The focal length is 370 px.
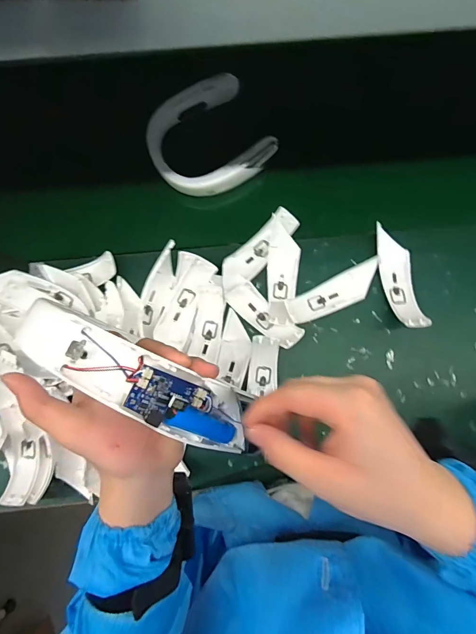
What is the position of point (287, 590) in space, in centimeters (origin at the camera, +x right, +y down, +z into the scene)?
(3.3, 17.9, 24.9)

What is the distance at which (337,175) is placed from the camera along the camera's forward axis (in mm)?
826

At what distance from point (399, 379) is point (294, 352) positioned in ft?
0.59

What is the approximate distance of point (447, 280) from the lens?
62.8 cm

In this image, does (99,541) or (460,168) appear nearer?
(99,541)

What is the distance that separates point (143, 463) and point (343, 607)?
14.8cm

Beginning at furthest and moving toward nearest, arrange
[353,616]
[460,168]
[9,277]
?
[460,168] > [9,277] > [353,616]

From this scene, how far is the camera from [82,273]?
25.05 inches

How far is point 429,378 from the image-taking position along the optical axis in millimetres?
614

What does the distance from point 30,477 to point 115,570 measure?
398mm

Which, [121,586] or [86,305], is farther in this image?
[86,305]

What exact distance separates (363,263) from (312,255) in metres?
0.09

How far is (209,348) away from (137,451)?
1.175 feet

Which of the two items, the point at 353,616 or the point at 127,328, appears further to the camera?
the point at 127,328

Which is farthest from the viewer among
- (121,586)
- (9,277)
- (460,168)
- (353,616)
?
(460,168)

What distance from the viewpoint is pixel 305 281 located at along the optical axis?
63.7cm

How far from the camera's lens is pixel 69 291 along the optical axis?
60.8 cm

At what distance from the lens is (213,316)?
2.003 feet

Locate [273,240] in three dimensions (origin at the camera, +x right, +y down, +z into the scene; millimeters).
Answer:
(60, -131, 625)

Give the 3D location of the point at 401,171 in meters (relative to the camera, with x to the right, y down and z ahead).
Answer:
(0.354, -0.315, 0.784)

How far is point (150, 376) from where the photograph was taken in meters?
0.26

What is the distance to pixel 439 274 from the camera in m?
0.64

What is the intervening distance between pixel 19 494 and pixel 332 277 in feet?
1.92
